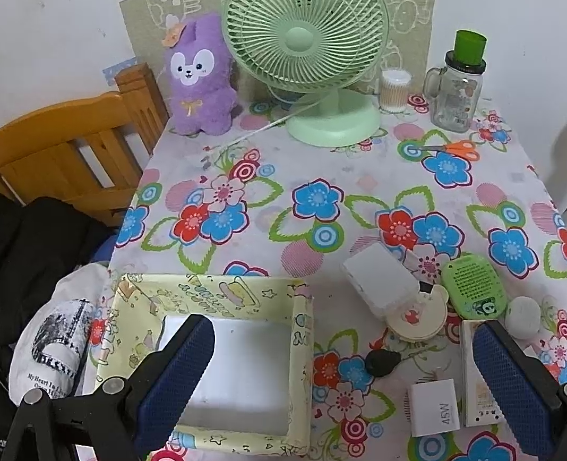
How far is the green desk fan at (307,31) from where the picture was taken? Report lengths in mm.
333 millimeters or so.

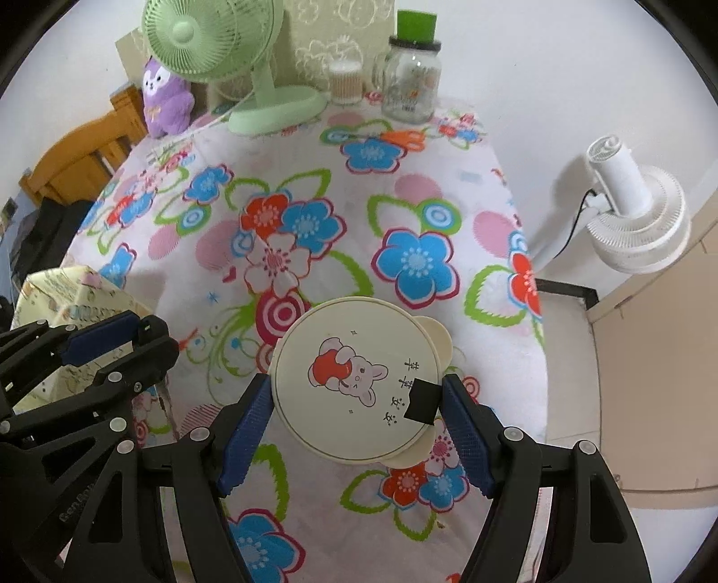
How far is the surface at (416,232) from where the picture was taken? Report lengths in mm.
259 millimeters or so.

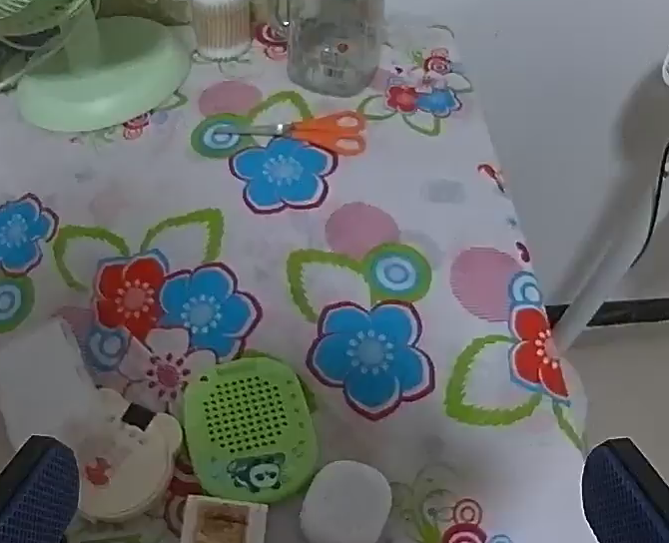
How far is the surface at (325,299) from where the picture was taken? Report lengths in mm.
411 millimeters or so.

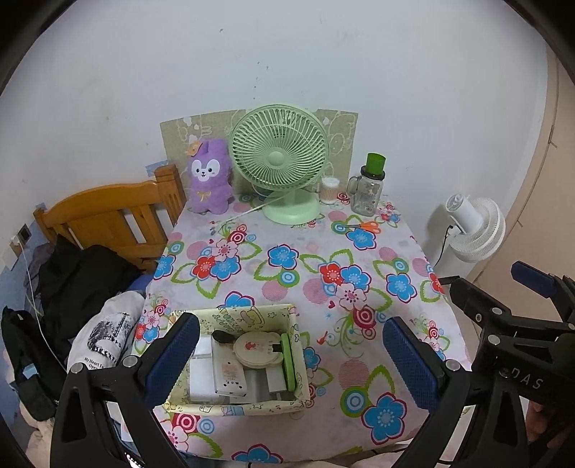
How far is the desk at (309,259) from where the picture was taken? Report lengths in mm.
518 millimeters or so.

